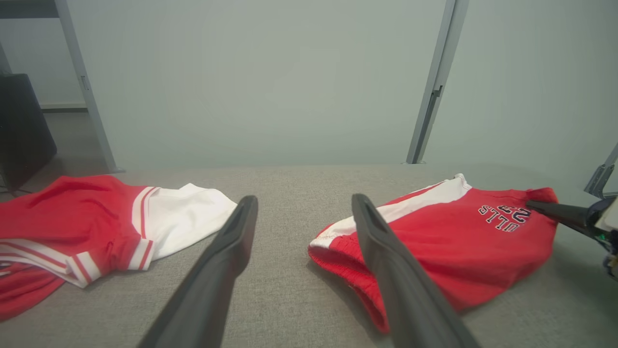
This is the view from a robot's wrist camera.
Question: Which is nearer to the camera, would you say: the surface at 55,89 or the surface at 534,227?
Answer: The surface at 534,227.

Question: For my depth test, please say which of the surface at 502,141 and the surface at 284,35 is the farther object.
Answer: The surface at 502,141.

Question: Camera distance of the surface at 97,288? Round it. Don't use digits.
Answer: Twenty centimetres.

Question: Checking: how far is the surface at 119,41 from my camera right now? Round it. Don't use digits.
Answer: Fifty-four centimetres.

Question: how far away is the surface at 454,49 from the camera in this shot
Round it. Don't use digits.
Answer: Sixty-seven centimetres.

